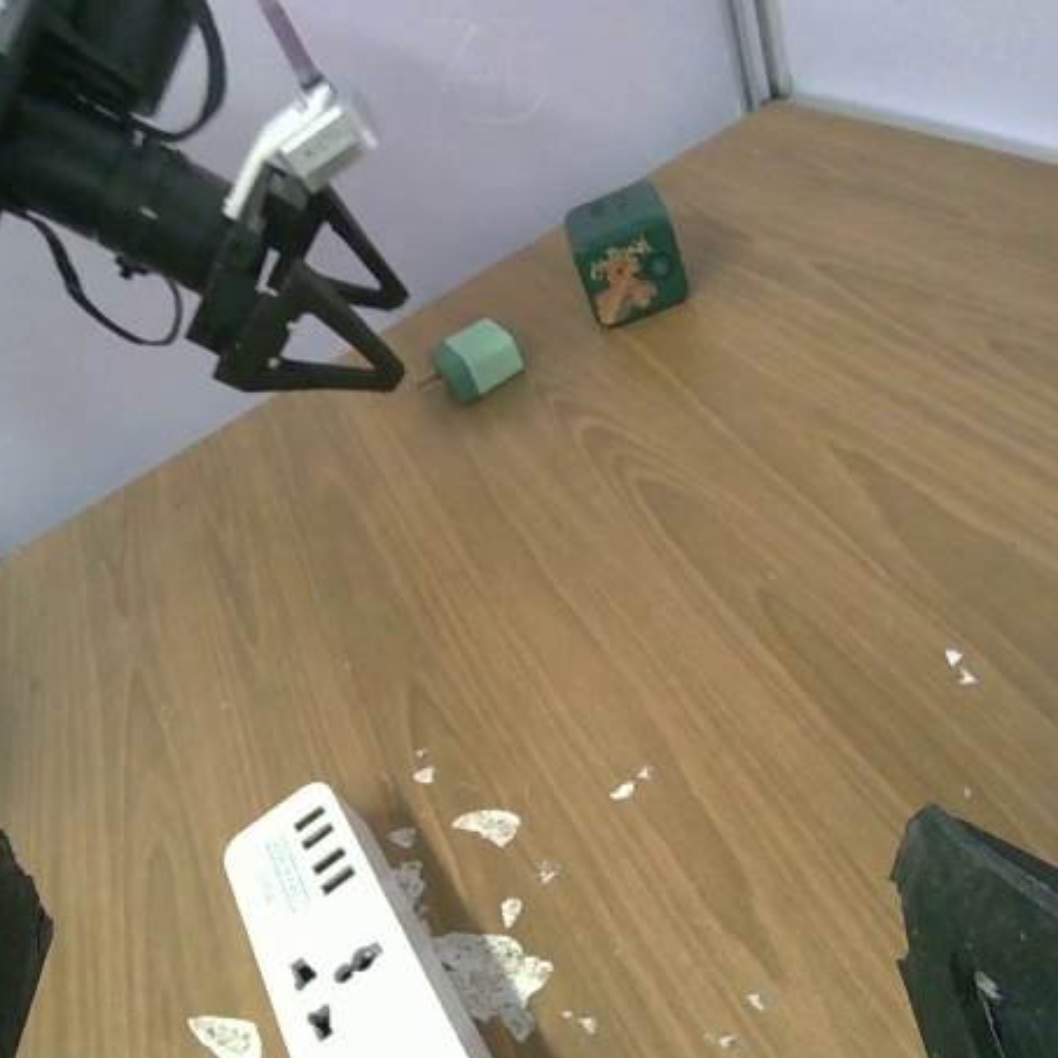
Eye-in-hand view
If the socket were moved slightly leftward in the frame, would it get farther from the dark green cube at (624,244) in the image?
yes
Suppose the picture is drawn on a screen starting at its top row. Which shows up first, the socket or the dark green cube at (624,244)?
the dark green cube
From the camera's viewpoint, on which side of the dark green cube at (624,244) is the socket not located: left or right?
right
